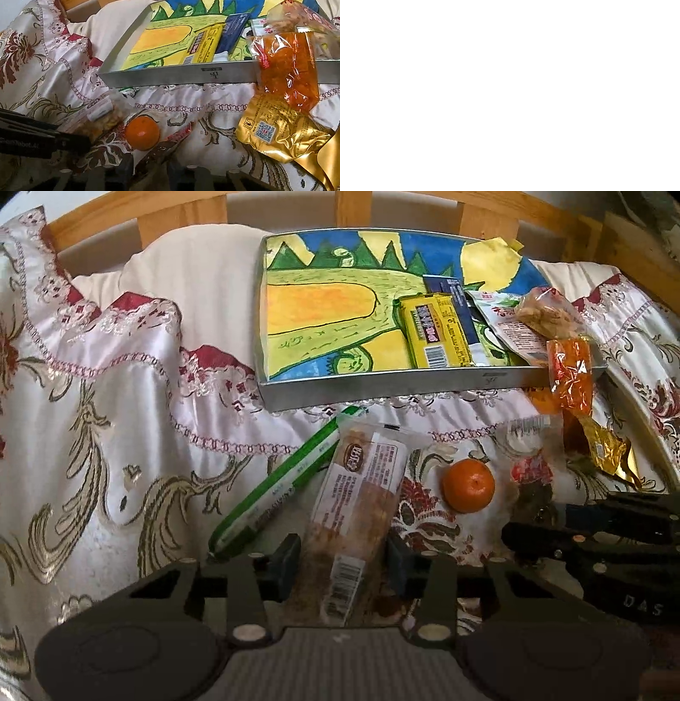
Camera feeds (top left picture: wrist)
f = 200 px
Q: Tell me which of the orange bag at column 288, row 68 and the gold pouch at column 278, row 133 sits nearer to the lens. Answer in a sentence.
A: The gold pouch is nearer.
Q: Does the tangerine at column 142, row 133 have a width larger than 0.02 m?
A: yes
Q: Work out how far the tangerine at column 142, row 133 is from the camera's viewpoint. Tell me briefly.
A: 0.185 m or so.
